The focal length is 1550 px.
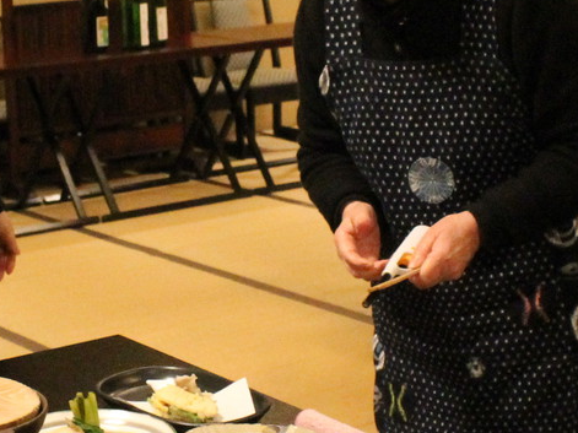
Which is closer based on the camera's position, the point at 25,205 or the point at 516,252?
the point at 516,252

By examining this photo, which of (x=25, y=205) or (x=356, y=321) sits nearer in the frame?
(x=356, y=321)

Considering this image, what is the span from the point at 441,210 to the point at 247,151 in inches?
208

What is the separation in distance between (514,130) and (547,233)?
0.40 ft

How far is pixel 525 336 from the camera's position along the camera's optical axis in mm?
1767

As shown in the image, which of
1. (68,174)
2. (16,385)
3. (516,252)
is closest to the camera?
(16,385)

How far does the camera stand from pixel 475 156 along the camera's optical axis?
67.9 inches

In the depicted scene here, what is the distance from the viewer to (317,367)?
13.4ft

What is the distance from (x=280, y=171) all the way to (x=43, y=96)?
1.26 metres

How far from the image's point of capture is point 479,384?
1.79m

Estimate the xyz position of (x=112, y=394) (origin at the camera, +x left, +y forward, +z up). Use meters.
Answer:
(0.21, 1.81, -0.21)

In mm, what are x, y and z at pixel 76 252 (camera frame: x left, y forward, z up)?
(741, 5398, -125)

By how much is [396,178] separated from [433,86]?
0.12 meters

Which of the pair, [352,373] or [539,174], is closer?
[539,174]

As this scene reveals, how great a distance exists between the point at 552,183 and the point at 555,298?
0.16 metres

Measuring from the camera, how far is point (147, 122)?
6545mm

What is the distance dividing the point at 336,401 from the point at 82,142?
262cm

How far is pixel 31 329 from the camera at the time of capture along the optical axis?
14.5 ft

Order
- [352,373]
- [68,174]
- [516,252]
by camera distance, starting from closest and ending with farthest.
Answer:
[516,252]
[352,373]
[68,174]

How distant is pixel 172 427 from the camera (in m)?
1.68

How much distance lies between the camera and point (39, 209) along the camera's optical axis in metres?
6.10

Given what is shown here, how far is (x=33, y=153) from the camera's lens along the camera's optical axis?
6046 millimetres

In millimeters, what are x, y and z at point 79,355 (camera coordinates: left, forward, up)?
(270, 1994, -178)
